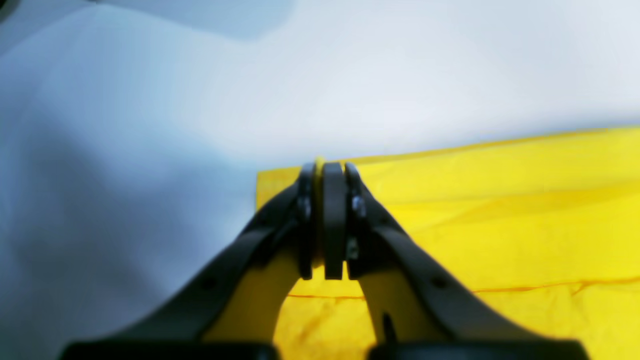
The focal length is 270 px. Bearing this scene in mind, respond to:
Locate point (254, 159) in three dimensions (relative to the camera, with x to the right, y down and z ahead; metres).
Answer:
(-0.060, -0.020, 0.230)

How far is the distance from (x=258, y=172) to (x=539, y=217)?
0.690ft

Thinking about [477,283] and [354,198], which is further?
[477,283]

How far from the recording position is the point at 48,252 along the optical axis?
0.241 metres

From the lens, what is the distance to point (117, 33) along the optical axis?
0.260m

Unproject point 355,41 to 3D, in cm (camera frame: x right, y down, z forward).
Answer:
(2.6, -12.2, 23.3)

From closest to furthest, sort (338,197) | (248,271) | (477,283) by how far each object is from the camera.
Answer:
(248,271)
(338,197)
(477,283)

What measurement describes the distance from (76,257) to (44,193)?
7.0 cm

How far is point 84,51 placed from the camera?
0.861ft

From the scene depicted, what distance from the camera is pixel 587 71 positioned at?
8.53 inches

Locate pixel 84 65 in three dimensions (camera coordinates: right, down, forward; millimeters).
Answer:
(-235, -115, 261)

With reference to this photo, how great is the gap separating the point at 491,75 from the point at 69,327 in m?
0.416

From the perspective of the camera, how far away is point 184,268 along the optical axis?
224 mm

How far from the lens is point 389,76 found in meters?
0.227

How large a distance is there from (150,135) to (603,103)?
381 millimetres

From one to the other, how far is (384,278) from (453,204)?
0.441ft

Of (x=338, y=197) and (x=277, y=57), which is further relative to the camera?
(x=277, y=57)

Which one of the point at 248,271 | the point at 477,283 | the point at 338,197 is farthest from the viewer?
the point at 477,283

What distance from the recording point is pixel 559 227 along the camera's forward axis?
0.611 ft

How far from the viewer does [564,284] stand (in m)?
0.188

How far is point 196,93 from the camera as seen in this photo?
0.243 meters

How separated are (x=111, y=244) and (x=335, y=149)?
0.211 meters

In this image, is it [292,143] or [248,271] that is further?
[292,143]
